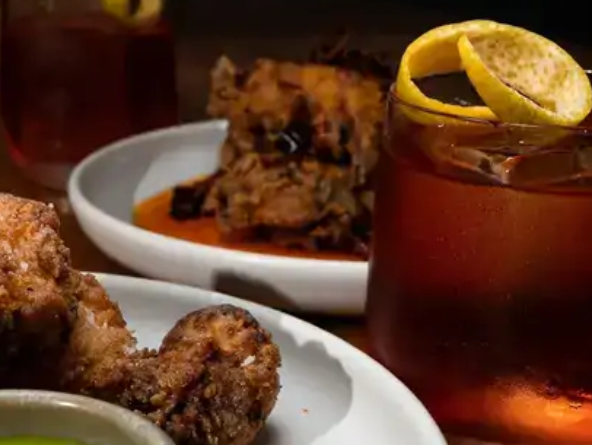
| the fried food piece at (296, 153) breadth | 6 cm |
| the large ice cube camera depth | 43 cm |
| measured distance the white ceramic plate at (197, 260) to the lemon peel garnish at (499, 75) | 13 cm |
